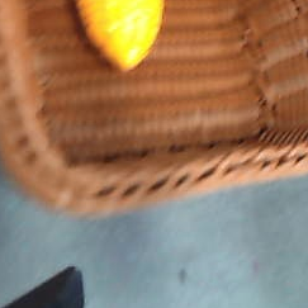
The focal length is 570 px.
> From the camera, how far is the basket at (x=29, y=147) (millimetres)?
234
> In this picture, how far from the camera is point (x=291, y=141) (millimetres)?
312
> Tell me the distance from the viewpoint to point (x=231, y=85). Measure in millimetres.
344
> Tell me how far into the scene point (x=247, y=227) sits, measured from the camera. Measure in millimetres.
327
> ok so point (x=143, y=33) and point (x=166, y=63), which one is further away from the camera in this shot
point (x=166, y=63)
